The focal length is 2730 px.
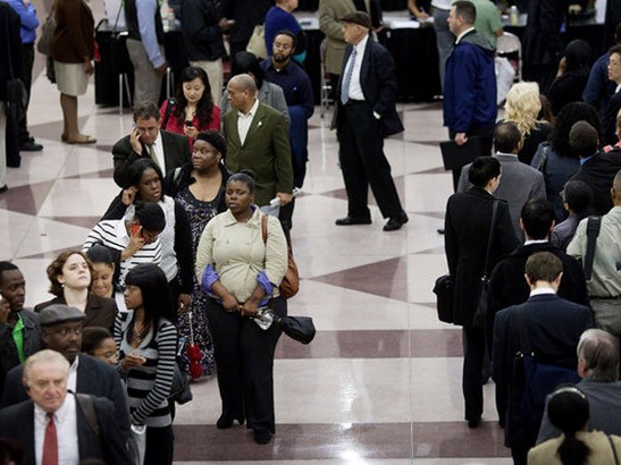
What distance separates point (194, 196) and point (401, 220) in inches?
248

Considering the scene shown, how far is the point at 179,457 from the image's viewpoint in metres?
13.9

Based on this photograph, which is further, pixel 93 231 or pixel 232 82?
pixel 232 82

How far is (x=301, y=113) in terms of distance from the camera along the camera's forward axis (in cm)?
2027

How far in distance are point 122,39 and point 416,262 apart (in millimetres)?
9254

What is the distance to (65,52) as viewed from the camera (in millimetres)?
26743

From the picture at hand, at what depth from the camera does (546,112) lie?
1771cm

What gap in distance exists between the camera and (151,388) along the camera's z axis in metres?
12.1

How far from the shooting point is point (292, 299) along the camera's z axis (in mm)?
18613

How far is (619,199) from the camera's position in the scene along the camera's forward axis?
45.3 ft

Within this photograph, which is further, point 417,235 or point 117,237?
point 417,235

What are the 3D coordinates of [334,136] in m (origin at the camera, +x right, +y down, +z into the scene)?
(0.24, -0.97, 27.71)

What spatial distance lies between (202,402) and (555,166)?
8.37 ft

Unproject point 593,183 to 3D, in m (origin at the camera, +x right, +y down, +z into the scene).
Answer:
(1.58, -0.28, 15.29)

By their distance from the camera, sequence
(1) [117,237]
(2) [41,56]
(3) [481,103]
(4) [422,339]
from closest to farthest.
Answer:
(1) [117,237], (4) [422,339], (3) [481,103], (2) [41,56]

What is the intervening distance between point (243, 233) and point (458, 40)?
21.9 ft

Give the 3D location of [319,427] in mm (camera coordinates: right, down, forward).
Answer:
(49, 1044, 14630)

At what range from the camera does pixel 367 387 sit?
15.7 meters

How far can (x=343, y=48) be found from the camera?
89.3 feet

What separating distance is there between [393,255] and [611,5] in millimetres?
8811

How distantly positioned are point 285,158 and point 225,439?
3550 mm

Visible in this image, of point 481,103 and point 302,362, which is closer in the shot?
point 302,362

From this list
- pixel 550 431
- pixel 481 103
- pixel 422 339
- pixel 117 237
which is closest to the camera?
pixel 550 431
